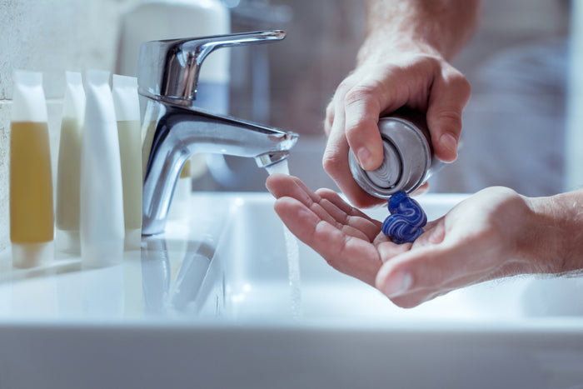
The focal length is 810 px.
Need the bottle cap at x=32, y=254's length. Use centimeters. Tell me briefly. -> Roughly 2.6 cm.
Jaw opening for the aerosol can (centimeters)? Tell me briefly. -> 5.7 cm
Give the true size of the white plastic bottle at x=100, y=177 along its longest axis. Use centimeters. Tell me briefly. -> Around 12.4 cm, longest side.
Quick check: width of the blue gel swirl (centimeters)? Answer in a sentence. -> I'd put it at 2.8 cm.
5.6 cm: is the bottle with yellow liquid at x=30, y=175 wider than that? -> No.
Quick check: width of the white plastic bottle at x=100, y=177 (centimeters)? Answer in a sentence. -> I'd say 2.4 cm.
